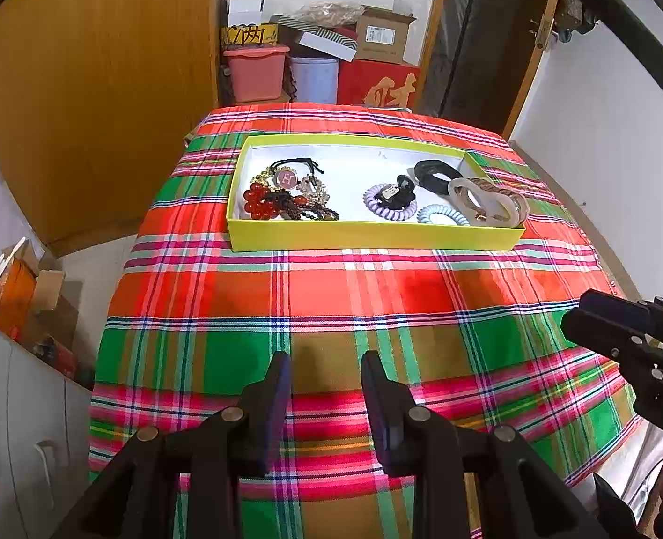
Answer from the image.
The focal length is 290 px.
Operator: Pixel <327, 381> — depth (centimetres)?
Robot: 17.0
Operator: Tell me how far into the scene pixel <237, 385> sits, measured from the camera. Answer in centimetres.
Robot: 16.1
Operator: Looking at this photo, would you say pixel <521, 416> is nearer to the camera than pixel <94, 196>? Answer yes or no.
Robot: Yes.
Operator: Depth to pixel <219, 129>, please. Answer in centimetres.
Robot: 37.1
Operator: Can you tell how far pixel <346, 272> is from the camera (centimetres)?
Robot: 22.6
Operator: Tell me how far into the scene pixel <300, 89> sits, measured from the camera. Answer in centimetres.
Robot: 94.7
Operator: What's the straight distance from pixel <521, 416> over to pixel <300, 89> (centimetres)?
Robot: 115.2
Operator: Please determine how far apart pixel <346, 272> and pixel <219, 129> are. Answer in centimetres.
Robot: 31.3
